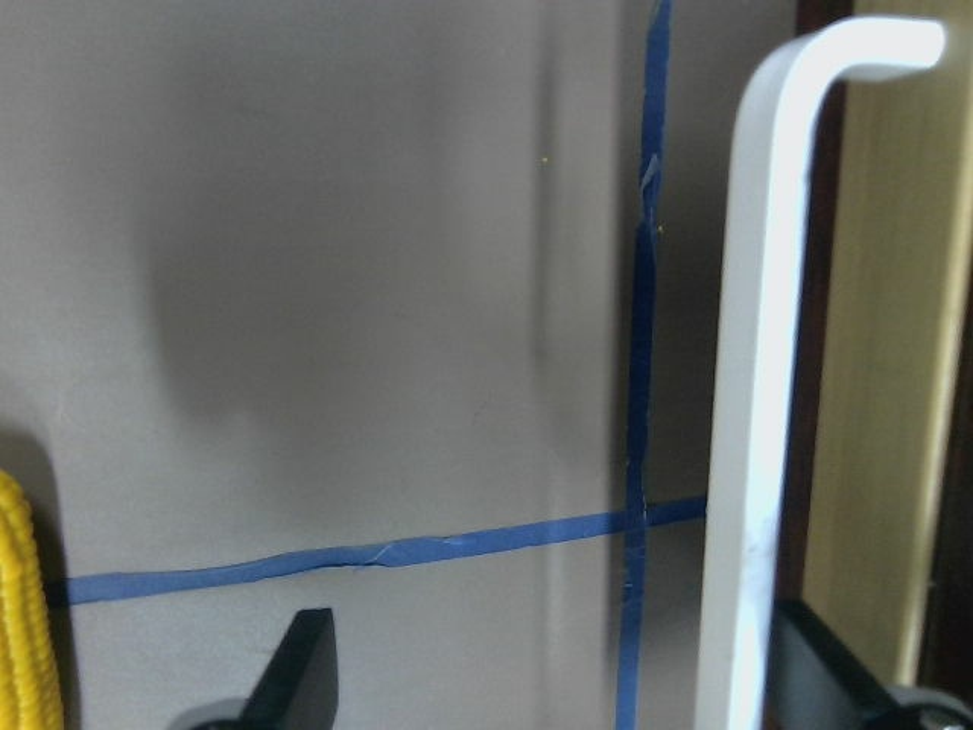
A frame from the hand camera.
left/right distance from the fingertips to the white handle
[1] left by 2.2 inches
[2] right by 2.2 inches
2
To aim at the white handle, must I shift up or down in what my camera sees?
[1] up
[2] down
1
